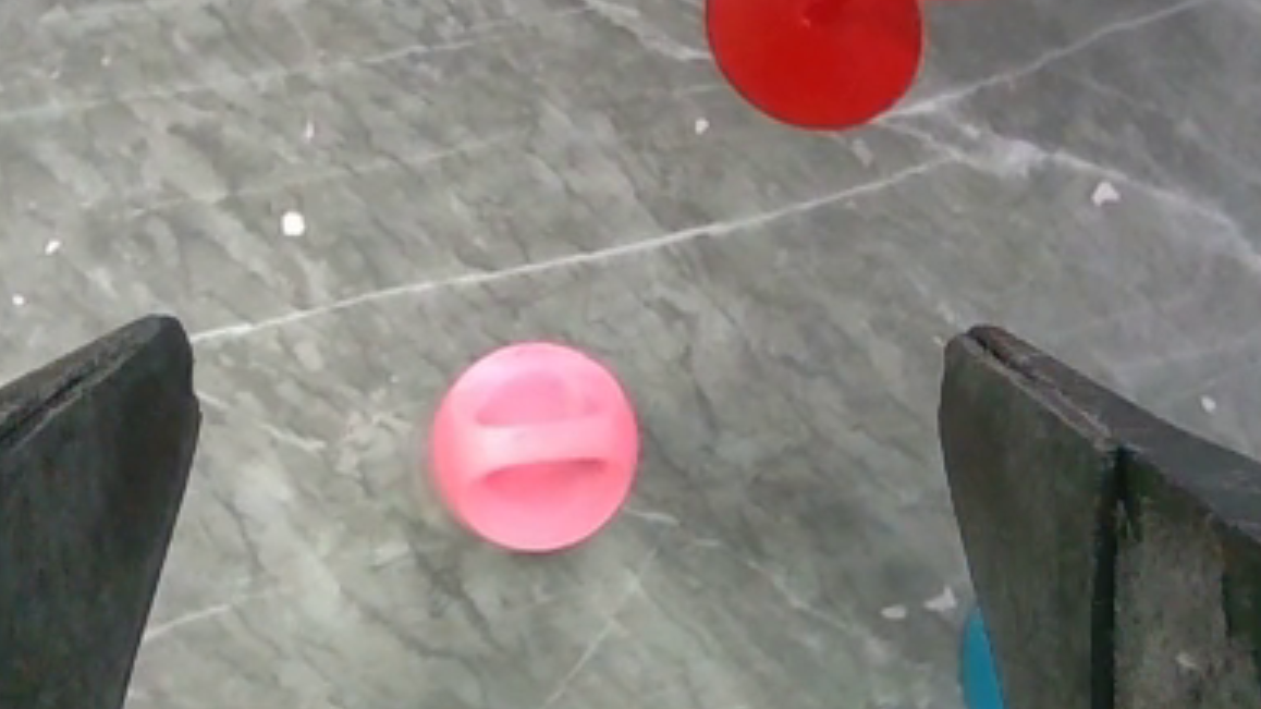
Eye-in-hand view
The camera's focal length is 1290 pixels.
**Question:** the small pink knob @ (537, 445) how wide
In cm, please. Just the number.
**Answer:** 4.1

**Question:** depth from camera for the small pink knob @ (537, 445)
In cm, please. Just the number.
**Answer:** 24.9

